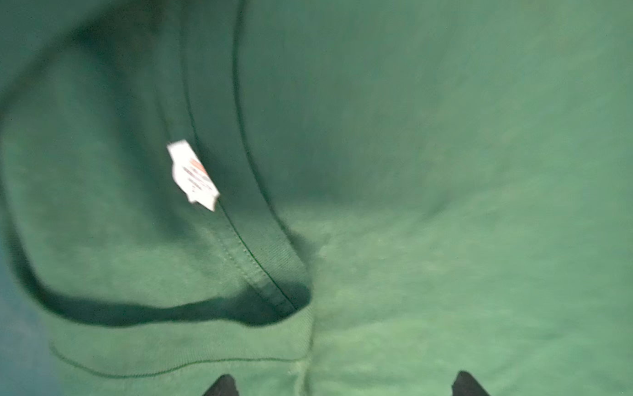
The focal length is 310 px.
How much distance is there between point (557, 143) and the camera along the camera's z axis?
0.143 metres

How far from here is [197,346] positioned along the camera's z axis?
0.524ft

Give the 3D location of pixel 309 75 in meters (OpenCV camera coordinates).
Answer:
(-0.002, -0.051, 0.139)

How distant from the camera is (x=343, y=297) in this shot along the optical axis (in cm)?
15.8

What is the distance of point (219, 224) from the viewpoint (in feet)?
0.491

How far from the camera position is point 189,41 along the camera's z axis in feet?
0.441

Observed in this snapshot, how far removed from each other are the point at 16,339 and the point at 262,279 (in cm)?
12.2

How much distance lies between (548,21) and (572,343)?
16.3 centimetres

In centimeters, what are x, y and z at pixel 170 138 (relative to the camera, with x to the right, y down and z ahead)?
(-6.2, -2.4, 14.0)

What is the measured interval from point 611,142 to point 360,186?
0.130m

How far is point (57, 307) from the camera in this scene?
0.145m

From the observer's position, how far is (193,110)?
0.459 ft

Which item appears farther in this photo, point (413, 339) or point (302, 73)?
point (413, 339)

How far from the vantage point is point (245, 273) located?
15.5cm

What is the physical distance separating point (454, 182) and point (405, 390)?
0.111m

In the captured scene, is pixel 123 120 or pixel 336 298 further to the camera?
pixel 336 298

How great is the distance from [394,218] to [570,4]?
12.3 cm

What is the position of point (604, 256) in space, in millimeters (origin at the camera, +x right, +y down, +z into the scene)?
(158, 30, 153)

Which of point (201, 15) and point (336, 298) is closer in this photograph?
point (201, 15)

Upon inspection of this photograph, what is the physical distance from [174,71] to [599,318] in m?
0.250

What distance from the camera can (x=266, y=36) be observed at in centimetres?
13.6
